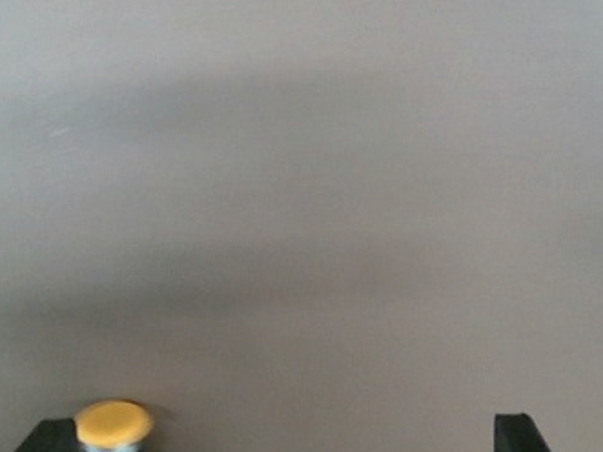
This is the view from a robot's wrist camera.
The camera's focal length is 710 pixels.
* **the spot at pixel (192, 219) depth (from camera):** 15.3 inches
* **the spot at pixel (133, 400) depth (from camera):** 16.6 inches
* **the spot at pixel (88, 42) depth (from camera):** 14.4 inches
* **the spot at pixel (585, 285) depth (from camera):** 14.0 inches
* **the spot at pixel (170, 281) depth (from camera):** 15.7 inches
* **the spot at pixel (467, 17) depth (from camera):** 13.1 inches
